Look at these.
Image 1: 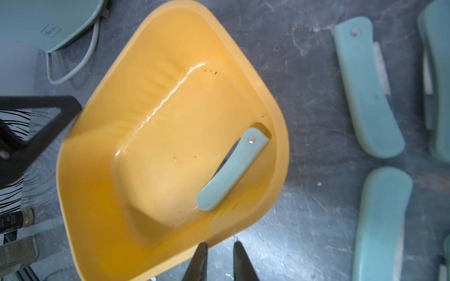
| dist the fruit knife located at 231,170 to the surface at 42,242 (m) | 0.518 |
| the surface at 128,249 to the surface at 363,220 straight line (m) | 0.237 |
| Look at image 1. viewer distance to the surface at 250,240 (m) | 0.158 |
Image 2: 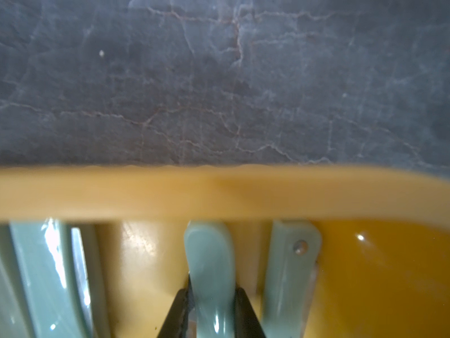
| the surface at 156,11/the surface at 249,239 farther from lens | surface at 249,239 |
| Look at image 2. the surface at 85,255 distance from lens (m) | 0.074 |
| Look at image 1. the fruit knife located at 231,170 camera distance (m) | 0.156 |
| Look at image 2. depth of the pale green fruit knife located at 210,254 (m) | 0.083 |
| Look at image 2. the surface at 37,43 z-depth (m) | 0.072 |
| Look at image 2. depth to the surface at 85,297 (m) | 0.074 |
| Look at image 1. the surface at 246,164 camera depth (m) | 0.150 |
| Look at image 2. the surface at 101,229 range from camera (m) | 0.084 |
